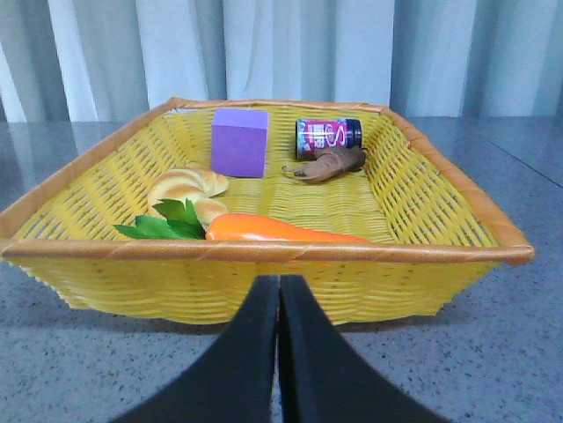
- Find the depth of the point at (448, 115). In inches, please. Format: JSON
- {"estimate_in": 29.8}
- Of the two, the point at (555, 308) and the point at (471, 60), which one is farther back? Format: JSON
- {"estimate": "point at (471, 60)"}
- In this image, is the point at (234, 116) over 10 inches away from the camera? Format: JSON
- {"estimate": true}
